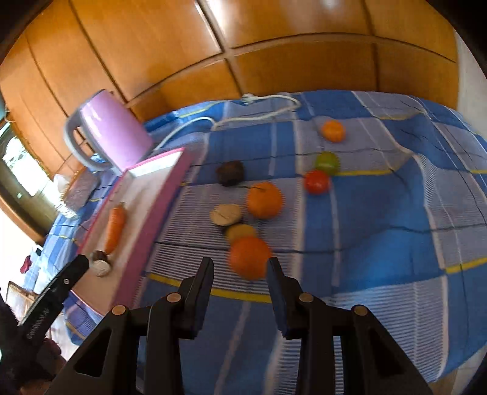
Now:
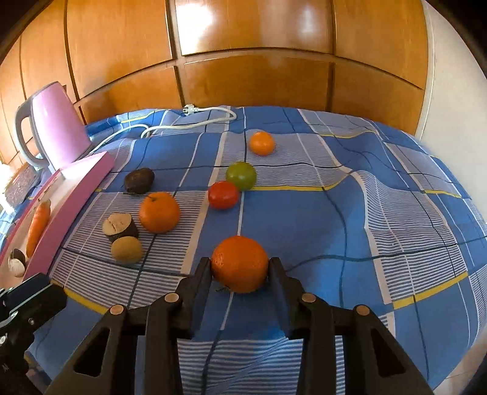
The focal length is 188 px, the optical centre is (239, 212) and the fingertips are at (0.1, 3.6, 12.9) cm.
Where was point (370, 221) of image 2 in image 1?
[428, 199]
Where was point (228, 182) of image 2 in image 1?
[319, 170]
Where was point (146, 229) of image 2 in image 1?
[254, 216]
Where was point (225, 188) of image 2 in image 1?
[318, 175]
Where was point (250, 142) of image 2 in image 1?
[323, 130]
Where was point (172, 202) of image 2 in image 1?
[276, 191]
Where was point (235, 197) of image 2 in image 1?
[327, 183]
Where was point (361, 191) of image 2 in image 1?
[420, 172]
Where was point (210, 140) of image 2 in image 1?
[284, 129]
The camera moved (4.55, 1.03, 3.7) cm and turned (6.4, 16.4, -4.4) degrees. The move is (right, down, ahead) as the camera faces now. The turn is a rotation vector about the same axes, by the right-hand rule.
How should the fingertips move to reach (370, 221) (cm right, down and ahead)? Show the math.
Match in image 1: (428, 199)
Lens distortion: too large to triangulate
Depth by eye ~ 14.9 cm
Right of the camera ~ 12.7 cm
Down from the camera ~ 0.9 cm
From the fingertips = (right, down, depth) - fingertips = (12.7, 0.9, 14.9) - (0.1, 3.6, 12.9) = (12.6, -2.7, 2.0) cm
Would the fingertips close on that exact spot? no
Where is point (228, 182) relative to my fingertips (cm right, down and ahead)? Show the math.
Match in image 1: (319, 170)
Lens distortion: too large to triangulate
Depth by eye ~ 18.1 cm
Right of the camera = (x - centre x) * depth / focal length = (228 - 239) * 18.1 / 188 = -1.1 cm
Down from the camera = (y - centre y) * depth / focal length = (182 - 212) * 18.1 / 188 = -2.9 cm
From the fingertips = (right, down, depth) - fingertips = (-1.1, -2.9, 18.1) - (0.1, 3.6, 12.9) = (-1.2, -6.5, 5.2) cm
Would the fingertips close on that exact spot? no
